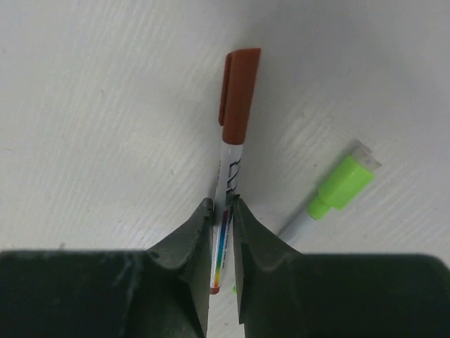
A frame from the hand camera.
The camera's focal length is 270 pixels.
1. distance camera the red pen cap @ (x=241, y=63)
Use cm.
11.3
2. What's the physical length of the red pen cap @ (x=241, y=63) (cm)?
4.1
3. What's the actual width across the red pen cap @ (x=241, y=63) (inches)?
0.6
